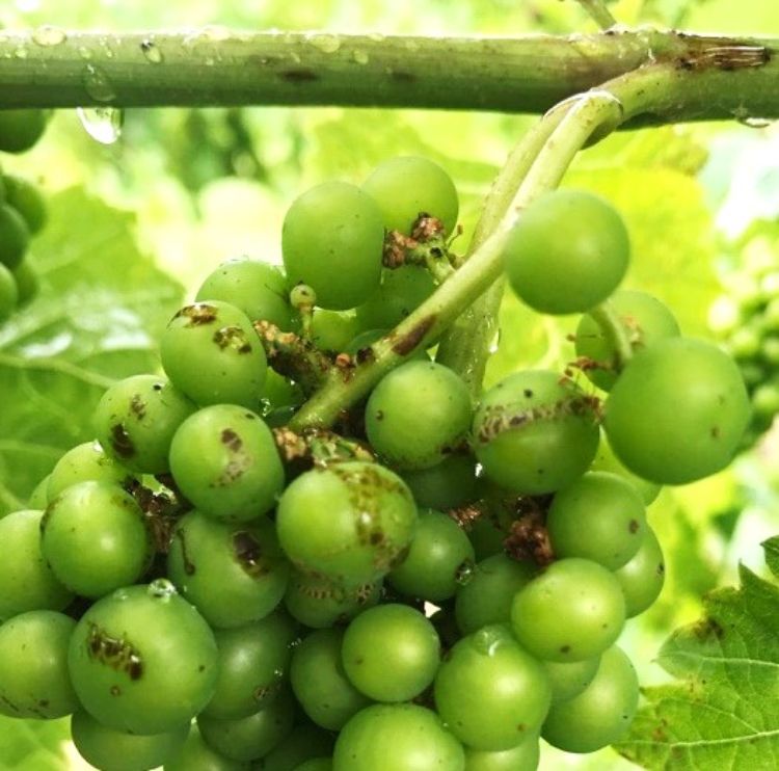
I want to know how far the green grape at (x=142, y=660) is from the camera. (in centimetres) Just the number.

19.5

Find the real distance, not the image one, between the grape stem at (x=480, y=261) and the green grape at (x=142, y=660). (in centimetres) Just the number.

5.0

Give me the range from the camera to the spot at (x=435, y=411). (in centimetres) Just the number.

19.9

